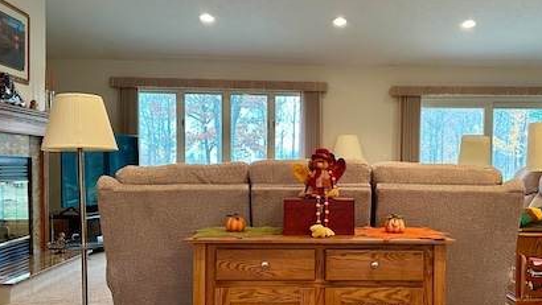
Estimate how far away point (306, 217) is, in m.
2.50
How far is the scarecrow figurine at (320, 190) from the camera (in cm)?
254.9
